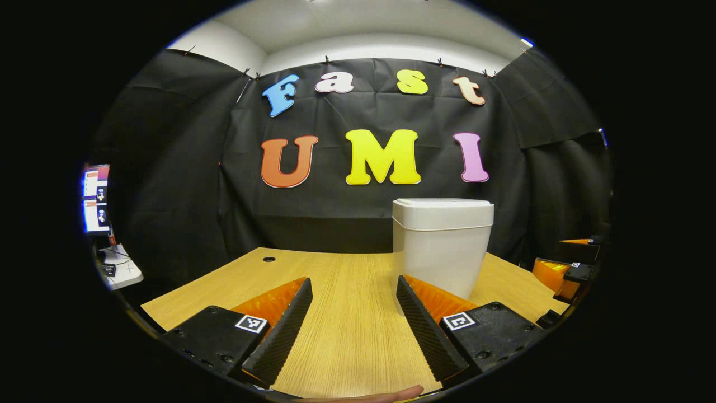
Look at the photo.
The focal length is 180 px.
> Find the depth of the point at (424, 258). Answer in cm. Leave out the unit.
26.2
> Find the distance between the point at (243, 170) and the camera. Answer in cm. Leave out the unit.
69.1
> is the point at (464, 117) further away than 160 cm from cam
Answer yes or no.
no
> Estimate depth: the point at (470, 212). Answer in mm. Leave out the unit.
243
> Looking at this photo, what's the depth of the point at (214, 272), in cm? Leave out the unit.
38.2
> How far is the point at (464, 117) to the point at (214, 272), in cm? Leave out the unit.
130.9
